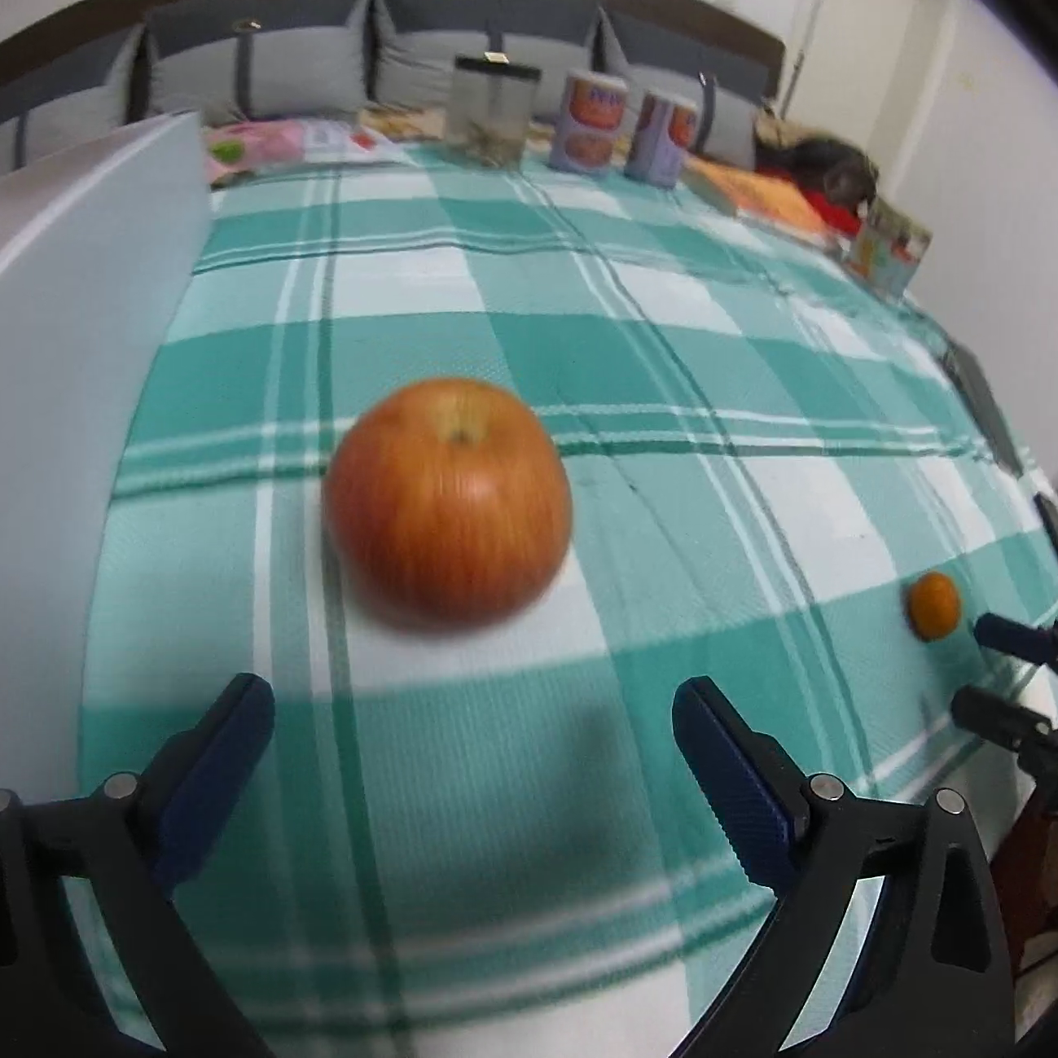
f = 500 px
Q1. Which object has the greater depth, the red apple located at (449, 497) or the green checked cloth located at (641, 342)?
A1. The green checked cloth is farther.

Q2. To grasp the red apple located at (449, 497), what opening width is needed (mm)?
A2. roughly 59 mm

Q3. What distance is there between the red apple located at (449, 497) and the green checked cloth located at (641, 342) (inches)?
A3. Estimated: 7.4 in.

